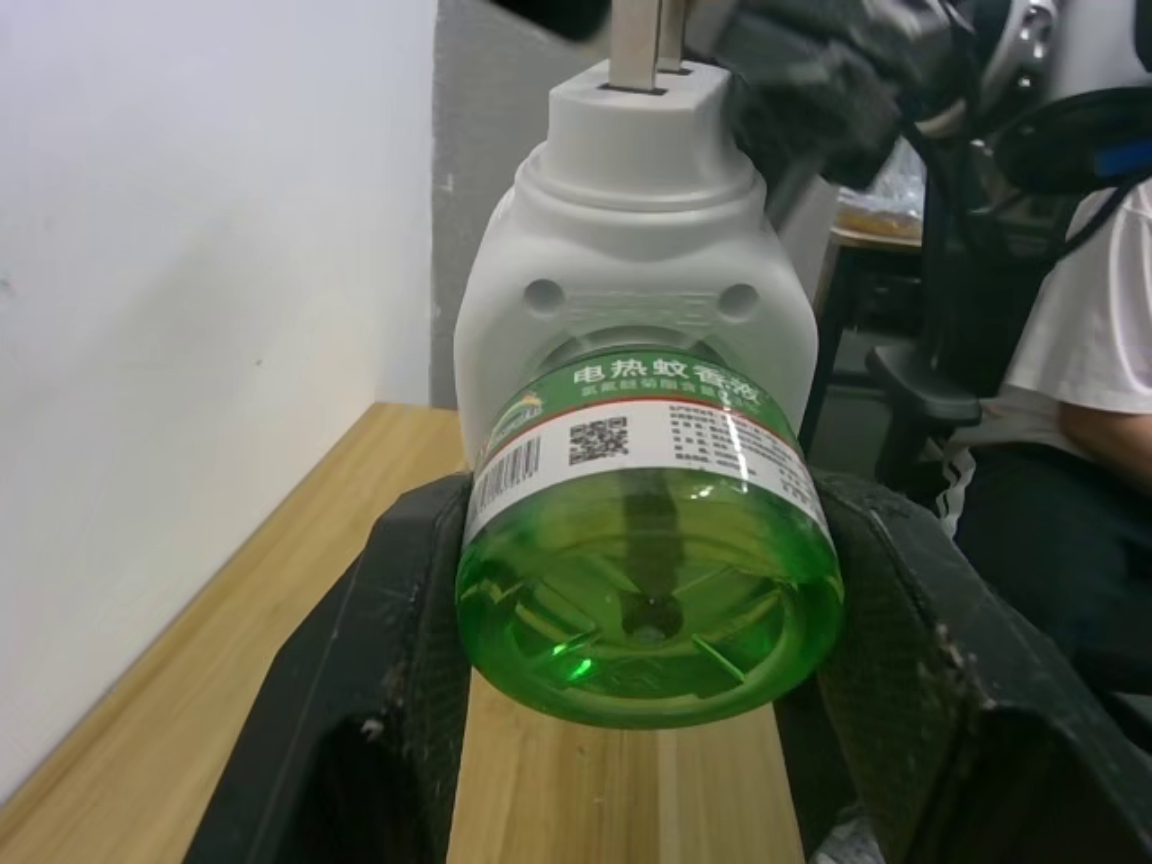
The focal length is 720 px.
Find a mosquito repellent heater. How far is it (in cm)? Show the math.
Pixel: (621, 270)
Endpoints: (646, 92), (650, 725)
Apparent span = sqrt((650 - 646)^2 + (725 - 92)^2) = 633 px
Real span ≈ 7.8 cm
Distance from the camera = focal length * real span / apparent span = 720 * 7.8 / 633 = 8.9 cm
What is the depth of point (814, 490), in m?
0.079
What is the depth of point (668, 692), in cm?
8.2
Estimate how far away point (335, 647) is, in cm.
6.2
